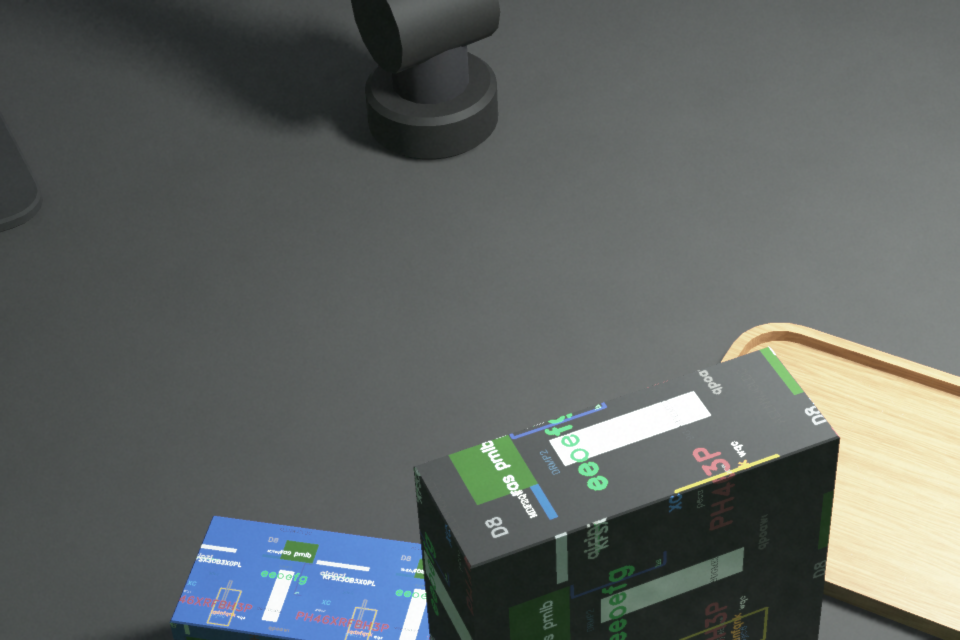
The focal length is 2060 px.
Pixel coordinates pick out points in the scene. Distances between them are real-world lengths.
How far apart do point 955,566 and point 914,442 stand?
9.2 cm

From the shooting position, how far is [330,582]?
1.01 metres

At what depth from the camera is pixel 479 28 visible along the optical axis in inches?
52.38

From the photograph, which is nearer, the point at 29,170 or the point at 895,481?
the point at 895,481

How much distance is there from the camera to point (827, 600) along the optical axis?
1.09m

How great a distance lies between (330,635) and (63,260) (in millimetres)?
423

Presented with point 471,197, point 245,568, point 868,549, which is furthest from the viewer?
point 471,197

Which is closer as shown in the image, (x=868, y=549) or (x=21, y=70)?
(x=868, y=549)

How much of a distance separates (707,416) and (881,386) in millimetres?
339

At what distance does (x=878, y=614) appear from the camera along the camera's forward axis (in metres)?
1.08

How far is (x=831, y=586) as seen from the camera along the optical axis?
1.08 metres

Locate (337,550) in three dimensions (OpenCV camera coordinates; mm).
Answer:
(-71, 115, 1028)

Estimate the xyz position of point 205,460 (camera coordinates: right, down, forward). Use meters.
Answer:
(-0.157, 0.080, 1.180)

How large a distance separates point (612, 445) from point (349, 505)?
308 millimetres

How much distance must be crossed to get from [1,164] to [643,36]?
17.93 inches

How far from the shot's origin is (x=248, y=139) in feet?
4.58

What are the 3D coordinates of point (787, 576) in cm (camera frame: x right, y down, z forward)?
(13.8, 11.5, 92.3)

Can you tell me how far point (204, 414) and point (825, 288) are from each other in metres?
0.39

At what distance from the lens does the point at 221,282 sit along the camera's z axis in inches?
50.85

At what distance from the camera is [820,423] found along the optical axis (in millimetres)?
878

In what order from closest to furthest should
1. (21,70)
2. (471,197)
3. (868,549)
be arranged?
(868,549)
(471,197)
(21,70)

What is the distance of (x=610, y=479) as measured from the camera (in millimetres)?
860
